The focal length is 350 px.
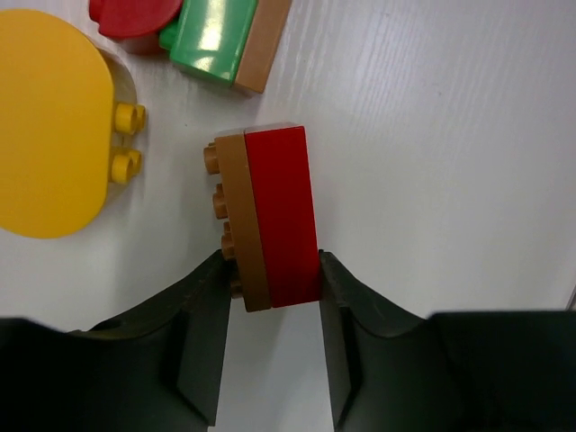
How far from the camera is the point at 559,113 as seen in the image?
0.166 m

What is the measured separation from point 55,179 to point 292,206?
0.073 meters

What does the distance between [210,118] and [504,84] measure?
130 millimetres

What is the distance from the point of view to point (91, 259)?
141 mm

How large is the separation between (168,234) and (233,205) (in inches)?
1.62

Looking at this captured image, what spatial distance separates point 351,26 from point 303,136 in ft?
0.181

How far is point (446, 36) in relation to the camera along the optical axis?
145 millimetres

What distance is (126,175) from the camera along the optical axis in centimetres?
11.2

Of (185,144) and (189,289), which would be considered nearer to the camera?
(189,289)

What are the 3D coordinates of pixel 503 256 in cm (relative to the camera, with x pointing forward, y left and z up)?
(18.2, -11.0, -2.1)

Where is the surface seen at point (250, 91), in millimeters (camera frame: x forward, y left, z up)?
(112, 13, 40)

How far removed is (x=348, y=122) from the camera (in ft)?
0.480

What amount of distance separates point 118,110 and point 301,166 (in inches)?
2.32

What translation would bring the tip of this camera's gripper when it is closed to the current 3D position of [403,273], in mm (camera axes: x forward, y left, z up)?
(23, -62, -9)

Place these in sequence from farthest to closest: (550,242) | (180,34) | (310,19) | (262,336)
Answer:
(550,242), (262,336), (310,19), (180,34)

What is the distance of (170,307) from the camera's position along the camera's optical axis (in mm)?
88

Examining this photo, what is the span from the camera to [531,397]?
0.097 ft

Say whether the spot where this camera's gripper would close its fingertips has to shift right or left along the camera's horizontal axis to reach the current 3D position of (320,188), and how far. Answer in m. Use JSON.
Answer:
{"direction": "right", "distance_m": 0.019}

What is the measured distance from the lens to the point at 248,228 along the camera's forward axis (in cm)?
12.2

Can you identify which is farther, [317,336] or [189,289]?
[317,336]

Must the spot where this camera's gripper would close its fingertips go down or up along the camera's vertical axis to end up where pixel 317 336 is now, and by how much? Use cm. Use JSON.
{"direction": "down", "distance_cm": 4.0}

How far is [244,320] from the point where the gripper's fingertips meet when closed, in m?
0.035

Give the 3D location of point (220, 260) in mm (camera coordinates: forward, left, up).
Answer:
(133, 26, -17)

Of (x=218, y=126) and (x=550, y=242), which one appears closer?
(x=218, y=126)

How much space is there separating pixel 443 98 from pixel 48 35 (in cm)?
14.3

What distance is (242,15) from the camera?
3.96 inches

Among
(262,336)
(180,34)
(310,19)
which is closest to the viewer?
(180,34)
